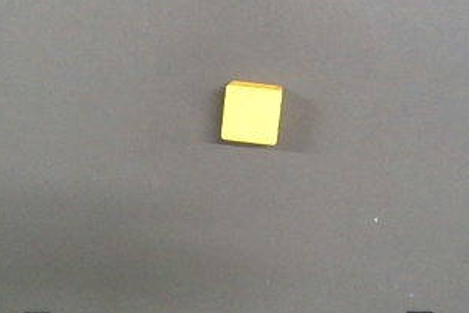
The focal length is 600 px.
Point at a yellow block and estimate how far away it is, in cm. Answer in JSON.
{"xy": [249, 118], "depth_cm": 53.6}
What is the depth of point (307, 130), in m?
0.59
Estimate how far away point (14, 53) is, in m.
0.59
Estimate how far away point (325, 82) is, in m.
0.58
